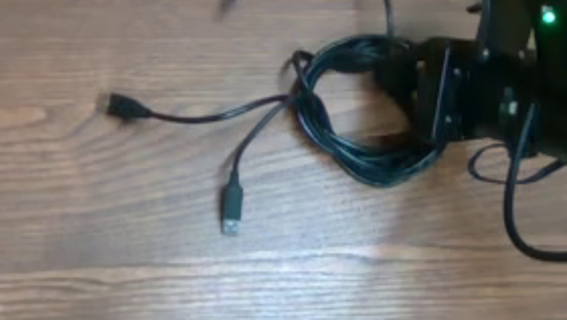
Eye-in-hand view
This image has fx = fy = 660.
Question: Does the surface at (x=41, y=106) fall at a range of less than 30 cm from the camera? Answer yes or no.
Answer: No

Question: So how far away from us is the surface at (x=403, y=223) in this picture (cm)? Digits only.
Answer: 52.7

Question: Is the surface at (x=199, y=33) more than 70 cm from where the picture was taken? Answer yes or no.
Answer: No

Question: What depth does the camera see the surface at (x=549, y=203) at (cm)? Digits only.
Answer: 55.2

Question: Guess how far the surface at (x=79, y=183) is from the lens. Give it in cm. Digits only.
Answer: 49.8

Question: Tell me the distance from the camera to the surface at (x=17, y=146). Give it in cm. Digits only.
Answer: 49.8

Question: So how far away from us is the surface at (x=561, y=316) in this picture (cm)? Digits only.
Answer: 52.7

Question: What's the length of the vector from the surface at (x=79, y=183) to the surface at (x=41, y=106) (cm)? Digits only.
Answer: 6.6

